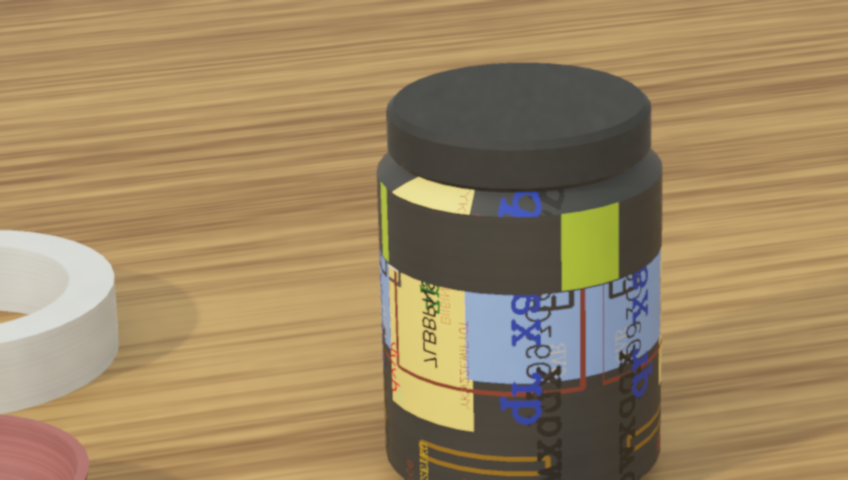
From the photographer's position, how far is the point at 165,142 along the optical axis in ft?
3.517

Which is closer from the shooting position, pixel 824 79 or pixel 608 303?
pixel 608 303

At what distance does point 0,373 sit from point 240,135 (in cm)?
27.3

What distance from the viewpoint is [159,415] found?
826 mm

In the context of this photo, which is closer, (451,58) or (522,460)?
(522,460)

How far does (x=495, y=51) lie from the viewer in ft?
3.863

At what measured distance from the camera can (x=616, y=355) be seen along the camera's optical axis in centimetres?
74.0

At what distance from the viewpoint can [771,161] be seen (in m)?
1.032

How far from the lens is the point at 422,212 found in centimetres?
72.7

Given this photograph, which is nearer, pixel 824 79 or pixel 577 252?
pixel 577 252

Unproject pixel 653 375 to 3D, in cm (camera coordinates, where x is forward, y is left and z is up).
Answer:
(75.9, -6.6, -3.9)

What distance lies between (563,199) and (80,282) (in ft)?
0.700

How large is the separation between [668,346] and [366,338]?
0.329 feet

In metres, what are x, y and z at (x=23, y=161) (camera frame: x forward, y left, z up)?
(1.055, 0.160, 0.031)

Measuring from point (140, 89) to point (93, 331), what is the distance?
1.001 ft

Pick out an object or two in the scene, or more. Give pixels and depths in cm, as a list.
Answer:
- jar (521,276): 72.2 cm

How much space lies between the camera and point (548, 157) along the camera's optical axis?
28.09 inches

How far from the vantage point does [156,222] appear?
38.83 inches
